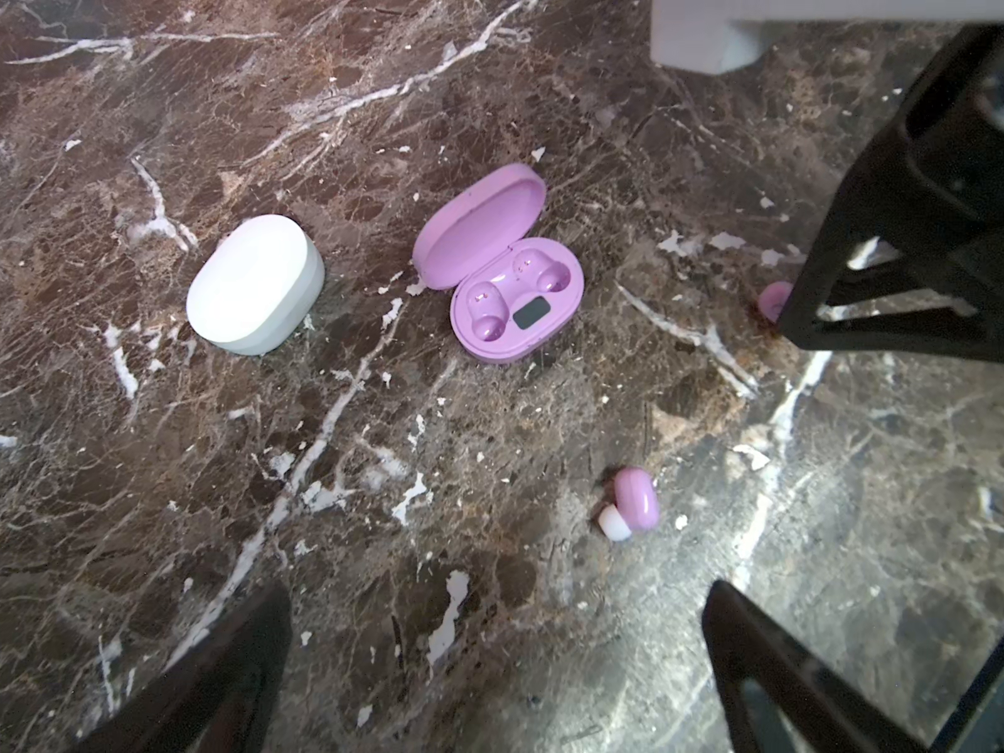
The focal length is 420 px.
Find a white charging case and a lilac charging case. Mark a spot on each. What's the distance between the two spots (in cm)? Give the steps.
White charging case: at (255, 288), depth ≈ 17.7 cm
Lilac charging case: at (518, 278), depth ≈ 18.0 cm
Difference across the image ≈ 11.0 cm
Depth difference = 18.0 - 17.7 = 0.3 cm
Distance = √(difference across the image² + depth difference²) = √(11.0² + 0.3²) = 11.0 cm
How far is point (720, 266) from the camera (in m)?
0.194
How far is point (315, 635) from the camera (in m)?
0.163
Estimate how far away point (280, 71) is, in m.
0.244
